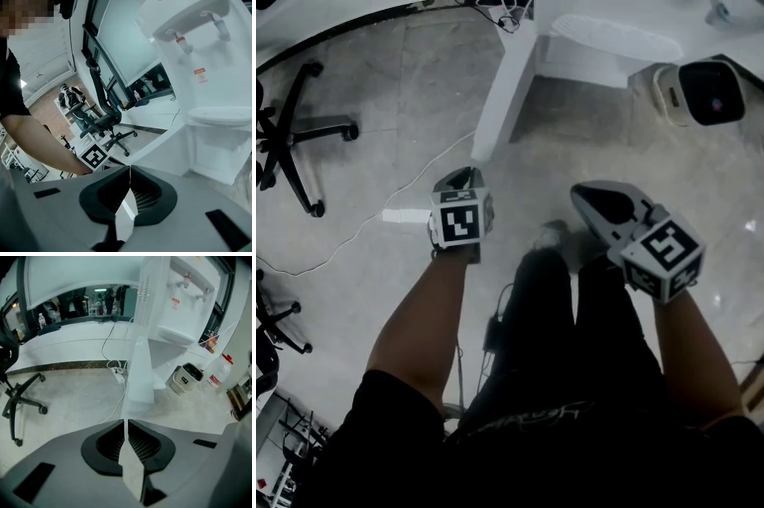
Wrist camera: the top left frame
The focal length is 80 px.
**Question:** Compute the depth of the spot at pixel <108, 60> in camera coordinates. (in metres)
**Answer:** 1.255 m

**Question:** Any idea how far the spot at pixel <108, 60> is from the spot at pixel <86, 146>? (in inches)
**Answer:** 66.5 in

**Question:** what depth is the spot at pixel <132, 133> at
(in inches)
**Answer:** 52.2 in

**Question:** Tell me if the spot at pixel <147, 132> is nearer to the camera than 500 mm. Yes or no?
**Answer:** no

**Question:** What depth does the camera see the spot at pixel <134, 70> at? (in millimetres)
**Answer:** 1090 mm

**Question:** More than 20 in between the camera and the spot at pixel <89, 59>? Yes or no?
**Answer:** yes

